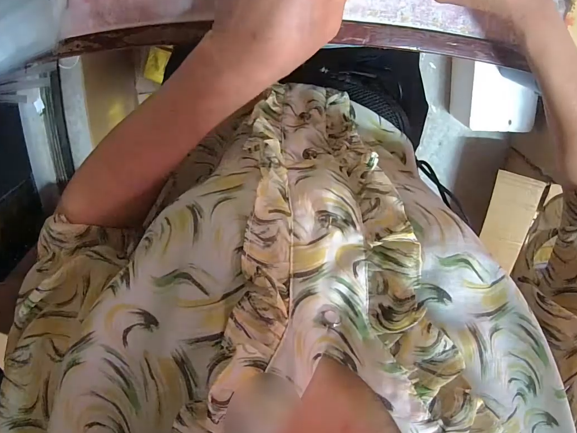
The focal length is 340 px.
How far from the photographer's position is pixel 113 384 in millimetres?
141

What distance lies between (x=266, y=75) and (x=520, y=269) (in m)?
0.26

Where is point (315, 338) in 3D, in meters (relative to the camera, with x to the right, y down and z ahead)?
(0.014, 0.063, 0.168)

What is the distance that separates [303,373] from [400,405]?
0.171 feet

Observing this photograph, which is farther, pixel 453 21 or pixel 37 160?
pixel 37 160

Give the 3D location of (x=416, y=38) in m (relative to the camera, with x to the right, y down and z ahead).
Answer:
(0.113, -0.153, 0.256)

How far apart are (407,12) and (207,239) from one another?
25.2 cm

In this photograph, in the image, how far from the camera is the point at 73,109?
3.387 feet

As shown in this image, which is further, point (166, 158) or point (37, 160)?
point (37, 160)

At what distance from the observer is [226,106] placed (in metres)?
0.22

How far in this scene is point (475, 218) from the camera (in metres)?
1.15

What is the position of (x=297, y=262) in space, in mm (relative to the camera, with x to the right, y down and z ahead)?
(5, 24, 180)

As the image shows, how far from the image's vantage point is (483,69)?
29.21 inches

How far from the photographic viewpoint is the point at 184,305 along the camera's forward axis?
158 mm

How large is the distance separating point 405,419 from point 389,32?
287mm

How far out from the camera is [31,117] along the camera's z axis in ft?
2.97

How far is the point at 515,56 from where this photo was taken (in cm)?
25.1

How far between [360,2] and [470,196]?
1048mm

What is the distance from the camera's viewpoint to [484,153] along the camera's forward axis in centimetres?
101.3

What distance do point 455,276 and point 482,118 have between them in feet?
2.73
